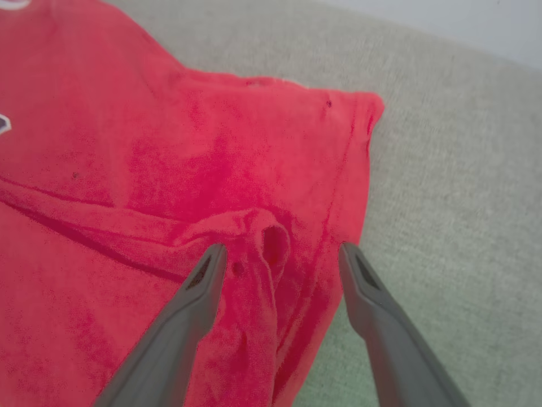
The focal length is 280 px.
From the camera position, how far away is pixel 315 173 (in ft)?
0.474

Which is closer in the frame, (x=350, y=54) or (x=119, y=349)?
(x=119, y=349)

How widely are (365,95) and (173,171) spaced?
118mm

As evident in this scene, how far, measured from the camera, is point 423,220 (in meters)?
0.146

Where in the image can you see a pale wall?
(536,27)

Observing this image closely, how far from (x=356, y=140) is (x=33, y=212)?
17.4 cm

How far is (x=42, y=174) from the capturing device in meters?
0.151

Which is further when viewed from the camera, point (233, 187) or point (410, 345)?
point (233, 187)

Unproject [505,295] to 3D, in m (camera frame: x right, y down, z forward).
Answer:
(0.116, 0.045, 0.132)

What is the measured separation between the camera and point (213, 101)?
0.157 m

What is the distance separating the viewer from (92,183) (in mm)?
148

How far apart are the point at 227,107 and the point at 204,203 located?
0.185ft

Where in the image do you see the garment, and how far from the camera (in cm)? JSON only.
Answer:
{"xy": [84, 169], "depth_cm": 15.2}

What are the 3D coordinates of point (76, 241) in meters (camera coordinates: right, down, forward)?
(-0.096, 0.019, 0.137)

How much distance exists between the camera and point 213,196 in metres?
0.144

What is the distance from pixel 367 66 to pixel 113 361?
22.4 centimetres

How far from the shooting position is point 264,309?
0.118 meters

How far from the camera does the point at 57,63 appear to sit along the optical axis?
180mm

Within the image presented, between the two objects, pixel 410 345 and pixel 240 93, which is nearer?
pixel 410 345
